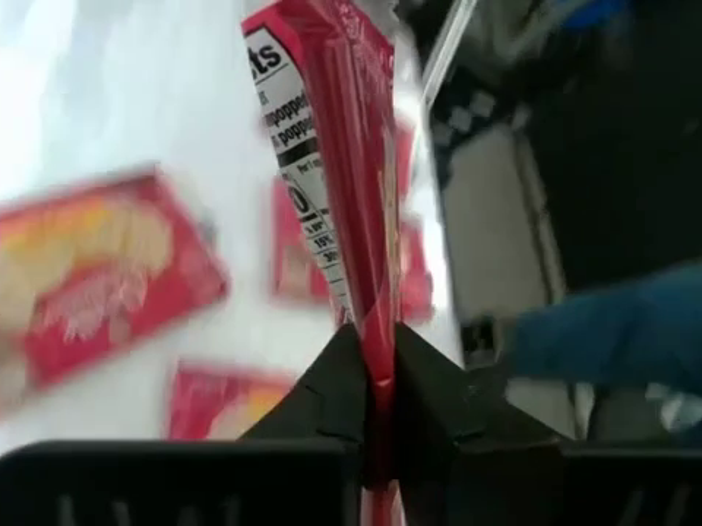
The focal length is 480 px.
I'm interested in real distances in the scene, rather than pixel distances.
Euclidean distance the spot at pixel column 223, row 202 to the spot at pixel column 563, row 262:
220 cm
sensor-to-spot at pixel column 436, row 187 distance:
53 cm
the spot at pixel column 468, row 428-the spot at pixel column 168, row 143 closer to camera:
the spot at pixel column 468, row 428
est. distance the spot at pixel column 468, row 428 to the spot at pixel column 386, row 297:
3 cm
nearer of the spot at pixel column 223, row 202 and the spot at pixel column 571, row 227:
the spot at pixel column 223, row 202
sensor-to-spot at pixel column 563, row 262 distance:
226 cm
